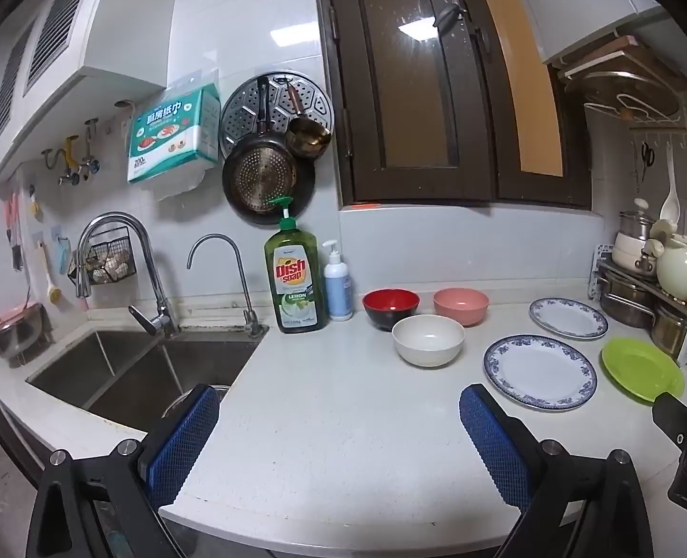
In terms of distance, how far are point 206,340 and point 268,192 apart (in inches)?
15.58

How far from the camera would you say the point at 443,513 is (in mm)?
211

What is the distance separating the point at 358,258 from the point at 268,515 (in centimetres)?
56.9

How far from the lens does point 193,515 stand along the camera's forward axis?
212mm

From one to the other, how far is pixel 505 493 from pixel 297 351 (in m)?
0.529

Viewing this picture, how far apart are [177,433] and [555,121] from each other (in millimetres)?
1002

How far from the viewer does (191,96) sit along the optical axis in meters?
0.511

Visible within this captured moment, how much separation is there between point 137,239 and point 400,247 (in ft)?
2.546

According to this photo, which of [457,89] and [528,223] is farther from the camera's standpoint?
[528,223]

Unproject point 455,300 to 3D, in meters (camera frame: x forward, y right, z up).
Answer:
(0.653, 0.265, -0.049)

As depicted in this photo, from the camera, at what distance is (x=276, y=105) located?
1.920 feet

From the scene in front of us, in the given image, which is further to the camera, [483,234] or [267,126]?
[483,234]

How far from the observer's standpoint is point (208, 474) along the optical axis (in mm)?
274

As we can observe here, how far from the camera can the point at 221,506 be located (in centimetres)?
23.0

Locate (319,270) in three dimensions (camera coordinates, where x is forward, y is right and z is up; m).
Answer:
(0.671, -0.055, 0.019)

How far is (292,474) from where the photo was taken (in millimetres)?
283

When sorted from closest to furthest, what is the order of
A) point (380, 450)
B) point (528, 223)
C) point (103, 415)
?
1. point (380, 450)
2. point (103, 415)
3. point (528, 223)

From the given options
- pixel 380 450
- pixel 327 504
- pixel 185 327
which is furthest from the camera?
pixel 185 327

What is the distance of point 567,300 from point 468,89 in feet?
1.939

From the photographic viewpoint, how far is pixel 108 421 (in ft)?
1.130

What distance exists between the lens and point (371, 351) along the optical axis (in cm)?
54.1

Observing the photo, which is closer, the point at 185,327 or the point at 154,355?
the point at 154,355

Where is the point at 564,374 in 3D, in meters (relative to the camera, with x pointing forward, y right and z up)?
(0.378, 0.386, -0.157)
